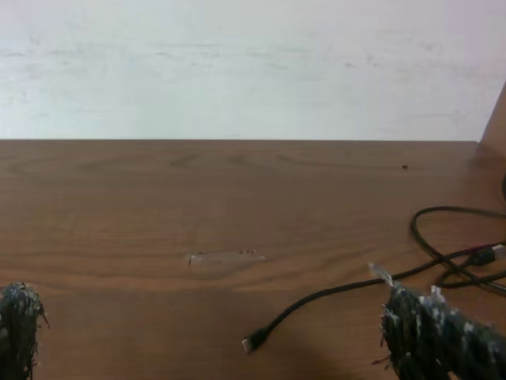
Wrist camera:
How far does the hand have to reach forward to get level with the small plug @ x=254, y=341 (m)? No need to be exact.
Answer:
~0.13 meters
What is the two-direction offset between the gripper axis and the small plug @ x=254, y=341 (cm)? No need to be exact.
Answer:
4 centimeters right / 15 centimeters down
